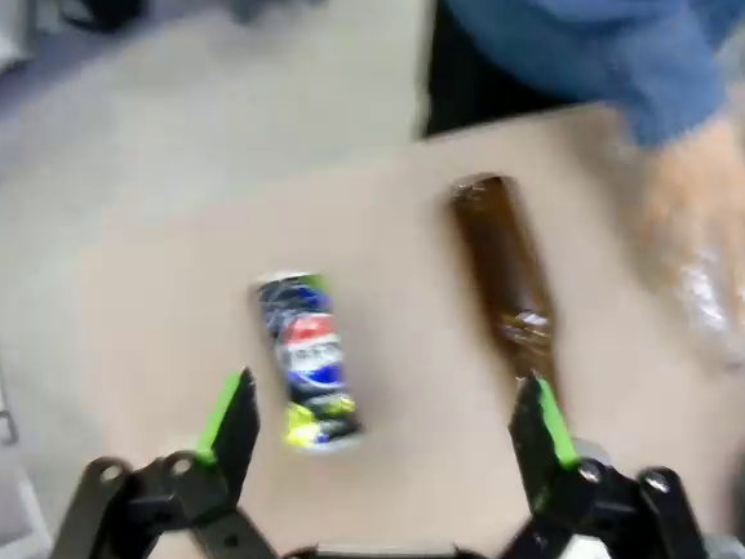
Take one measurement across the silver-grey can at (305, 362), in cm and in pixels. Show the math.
True span ≈ 3.9 cm
Edge pixels: (277, 369), (342, 355)
Span in the image = √((342 − 277)² + (369 − 355)²) = 66 px
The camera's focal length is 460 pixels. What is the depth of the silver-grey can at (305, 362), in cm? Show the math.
Distance = focal length × true span / span in the image = 460 × 3.9 / 66 = 27.2 cm
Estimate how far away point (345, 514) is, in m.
0.282
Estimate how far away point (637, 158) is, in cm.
33.6
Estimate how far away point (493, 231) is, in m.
0.295
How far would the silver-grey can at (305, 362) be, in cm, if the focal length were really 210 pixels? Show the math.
Distance = focal length × true span / span in the image = 210 × 3.9 / 66 = 12.4 cm
